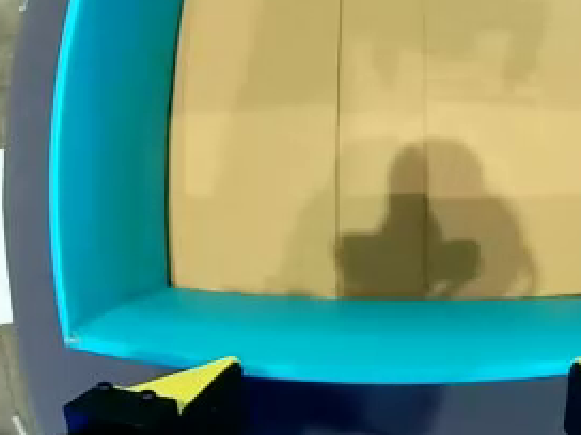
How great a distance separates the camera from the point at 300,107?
0.344 m

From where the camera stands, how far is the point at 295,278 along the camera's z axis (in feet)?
1.155

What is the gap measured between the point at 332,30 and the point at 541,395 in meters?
0.345

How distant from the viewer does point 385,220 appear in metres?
0.332

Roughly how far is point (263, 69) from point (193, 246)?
154mm

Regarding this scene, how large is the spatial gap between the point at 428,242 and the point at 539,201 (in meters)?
0.092

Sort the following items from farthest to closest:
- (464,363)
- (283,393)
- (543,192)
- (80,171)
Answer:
(283,393), (543,192), (80,171), (464,363)

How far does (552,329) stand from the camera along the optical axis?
0.744 feet

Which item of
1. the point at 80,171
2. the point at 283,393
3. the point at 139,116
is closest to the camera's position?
the point at 80,171

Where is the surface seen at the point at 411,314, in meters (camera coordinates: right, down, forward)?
(0.080, 0.067, 0.295)

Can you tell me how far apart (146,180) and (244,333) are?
15.2 cm

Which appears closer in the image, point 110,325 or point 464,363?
point 464,363

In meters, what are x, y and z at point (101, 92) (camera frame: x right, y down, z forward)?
(-0.133, -0.080, 0.281)

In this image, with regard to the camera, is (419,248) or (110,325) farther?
(419,248)

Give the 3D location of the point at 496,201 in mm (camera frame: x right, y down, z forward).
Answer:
(152, -11, 311)

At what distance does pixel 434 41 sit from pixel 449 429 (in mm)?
318

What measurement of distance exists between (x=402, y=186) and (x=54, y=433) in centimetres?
48.5

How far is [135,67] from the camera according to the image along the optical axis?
317mm

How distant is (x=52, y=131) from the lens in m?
0.247

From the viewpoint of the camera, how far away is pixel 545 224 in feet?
0.990

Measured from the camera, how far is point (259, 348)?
9.48 inches

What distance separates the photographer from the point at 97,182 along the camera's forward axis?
0.285 meters

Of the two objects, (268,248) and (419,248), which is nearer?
(419,248)
